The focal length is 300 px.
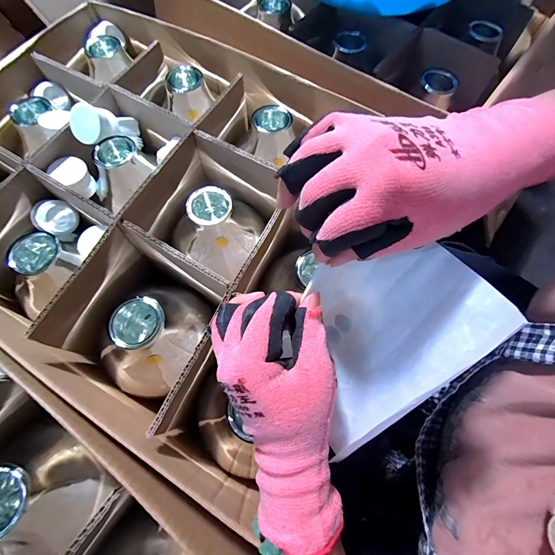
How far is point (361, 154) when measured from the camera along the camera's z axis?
149 mm

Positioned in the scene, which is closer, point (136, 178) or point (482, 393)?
point (482, 393)

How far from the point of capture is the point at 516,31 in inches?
20.21

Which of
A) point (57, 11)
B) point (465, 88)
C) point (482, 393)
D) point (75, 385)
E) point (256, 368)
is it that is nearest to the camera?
point (256, 368)

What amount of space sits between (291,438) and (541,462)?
164mm

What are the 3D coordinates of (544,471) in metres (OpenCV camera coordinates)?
(0.170, 0.124, 0.194)

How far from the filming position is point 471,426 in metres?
0.242

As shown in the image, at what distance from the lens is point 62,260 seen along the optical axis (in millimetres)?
345

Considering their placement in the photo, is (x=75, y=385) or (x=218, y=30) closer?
(x=75, y=385)

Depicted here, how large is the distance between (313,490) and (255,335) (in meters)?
0.099

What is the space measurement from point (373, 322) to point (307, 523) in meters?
0.129

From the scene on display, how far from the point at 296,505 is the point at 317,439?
38mm

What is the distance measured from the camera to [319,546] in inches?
6.86

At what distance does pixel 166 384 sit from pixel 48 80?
18.50 inches

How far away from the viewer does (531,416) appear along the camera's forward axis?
20.7cm

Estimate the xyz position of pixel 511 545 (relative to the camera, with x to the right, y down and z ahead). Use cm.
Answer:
(14.7, 16.9, 19.2)

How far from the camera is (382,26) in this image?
1.519 ft

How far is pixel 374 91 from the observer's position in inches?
15.41

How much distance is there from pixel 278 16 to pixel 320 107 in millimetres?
206

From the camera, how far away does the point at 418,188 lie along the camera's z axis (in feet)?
0.452

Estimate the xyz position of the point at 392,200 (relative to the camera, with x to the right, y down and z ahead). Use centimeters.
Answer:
(5.3, -3.6, 14.1)

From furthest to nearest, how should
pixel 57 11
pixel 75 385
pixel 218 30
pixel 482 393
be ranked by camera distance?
pixel 57 11 > pixel 218 30 > pixel 75 385 > pixel 482 393

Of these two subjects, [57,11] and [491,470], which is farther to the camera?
[57,11]
